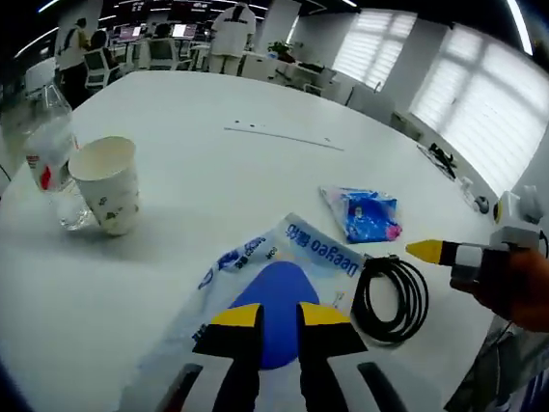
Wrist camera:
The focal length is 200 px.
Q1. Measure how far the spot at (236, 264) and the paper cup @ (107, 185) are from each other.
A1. Roughly 0.134 m in a straight line.

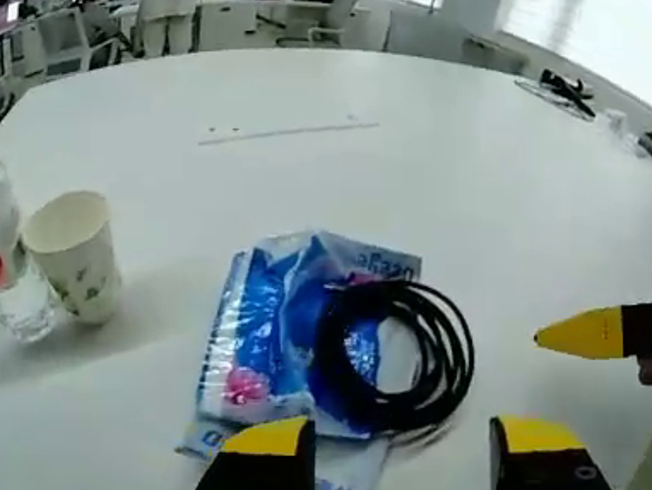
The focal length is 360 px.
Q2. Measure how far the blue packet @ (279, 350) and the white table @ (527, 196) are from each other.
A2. Roughly 0.440 m in a straight line.

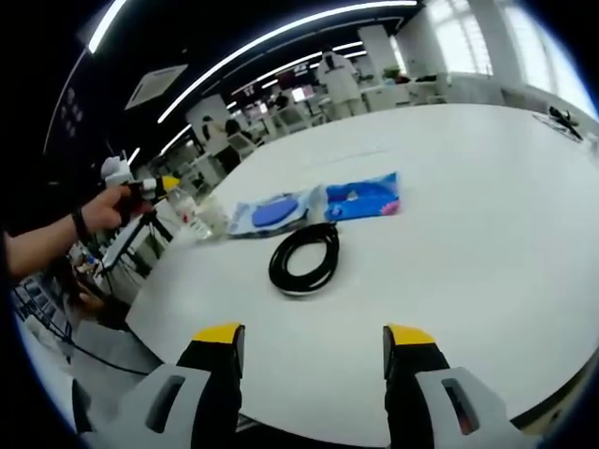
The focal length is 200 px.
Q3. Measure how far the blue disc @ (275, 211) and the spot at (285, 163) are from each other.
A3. Roughly 0.336 m in a straight line.

